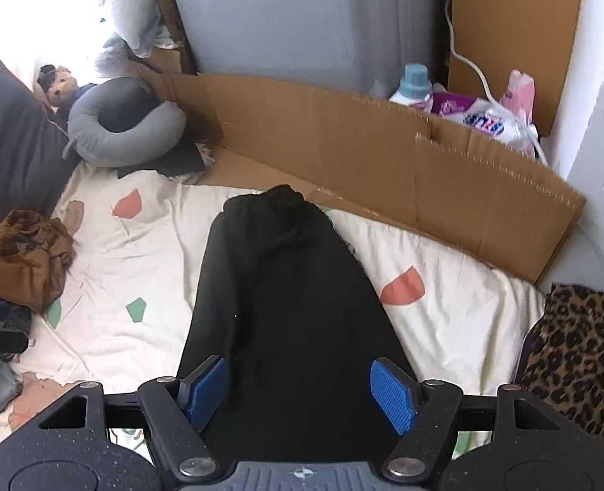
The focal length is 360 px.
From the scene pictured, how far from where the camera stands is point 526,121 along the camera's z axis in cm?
44.9

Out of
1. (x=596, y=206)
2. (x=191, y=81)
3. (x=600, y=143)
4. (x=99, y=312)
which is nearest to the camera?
(x=600, y=143)

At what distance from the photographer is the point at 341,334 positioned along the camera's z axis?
1.594ft

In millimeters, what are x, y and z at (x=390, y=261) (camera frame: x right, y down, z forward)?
(140, 24, 555)

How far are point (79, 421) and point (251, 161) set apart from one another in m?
0.784

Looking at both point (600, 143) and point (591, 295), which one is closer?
point (600, 143)

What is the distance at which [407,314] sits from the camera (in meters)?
0.496

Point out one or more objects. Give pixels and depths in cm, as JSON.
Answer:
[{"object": "leopard-print garment", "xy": [586, 353], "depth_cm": 33.4}, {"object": "crumpled brown garment", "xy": [23, 257], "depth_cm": 59.1}]

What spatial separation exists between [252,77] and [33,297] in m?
0.607

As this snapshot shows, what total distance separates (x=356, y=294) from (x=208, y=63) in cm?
58.5

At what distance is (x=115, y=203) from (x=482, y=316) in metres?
0.720

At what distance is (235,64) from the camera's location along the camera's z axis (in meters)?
0.663

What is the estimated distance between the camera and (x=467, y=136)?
44.4 centimetres

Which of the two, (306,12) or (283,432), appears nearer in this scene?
(283,432)

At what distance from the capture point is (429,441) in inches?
2.28

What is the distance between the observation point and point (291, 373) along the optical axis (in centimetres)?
46.0

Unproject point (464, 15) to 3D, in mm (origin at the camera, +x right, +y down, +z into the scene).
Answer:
(310, -459, 538)

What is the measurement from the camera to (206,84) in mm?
708
